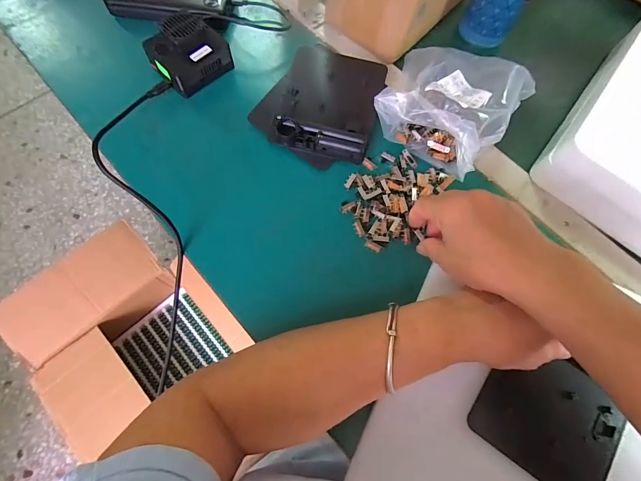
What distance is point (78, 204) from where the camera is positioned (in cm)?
117.1

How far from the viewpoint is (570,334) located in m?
0.215

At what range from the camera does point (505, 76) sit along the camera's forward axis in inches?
14.28

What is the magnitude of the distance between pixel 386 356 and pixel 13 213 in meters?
1.496

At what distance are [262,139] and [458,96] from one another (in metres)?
0.221

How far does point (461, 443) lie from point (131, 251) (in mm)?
717

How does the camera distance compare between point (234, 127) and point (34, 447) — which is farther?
point (34, 447)

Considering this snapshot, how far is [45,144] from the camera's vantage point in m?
1.248

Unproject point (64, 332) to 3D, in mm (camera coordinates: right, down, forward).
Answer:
(-526, 189, 687)

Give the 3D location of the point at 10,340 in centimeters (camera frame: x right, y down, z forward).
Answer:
(-62.9, 20.2, 67.5)

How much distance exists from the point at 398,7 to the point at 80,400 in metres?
0.851

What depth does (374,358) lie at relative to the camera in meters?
0.251

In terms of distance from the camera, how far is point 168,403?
23.2cm

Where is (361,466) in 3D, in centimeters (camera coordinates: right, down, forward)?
(3.3, 18.1, 27.1)

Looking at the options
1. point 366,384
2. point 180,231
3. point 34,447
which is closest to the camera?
point 366,384

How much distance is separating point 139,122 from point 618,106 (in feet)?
1.779

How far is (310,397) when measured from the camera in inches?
9.67

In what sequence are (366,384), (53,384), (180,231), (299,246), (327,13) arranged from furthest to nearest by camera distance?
(53,384)
(327,13)
(299,246)
(180,231)
(366,384)

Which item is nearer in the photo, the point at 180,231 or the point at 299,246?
the point at 180,231

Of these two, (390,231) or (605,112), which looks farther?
(605,112)

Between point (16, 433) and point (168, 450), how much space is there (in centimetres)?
106.5

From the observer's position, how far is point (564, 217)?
0.368 meters

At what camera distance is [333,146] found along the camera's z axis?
14.34 inches
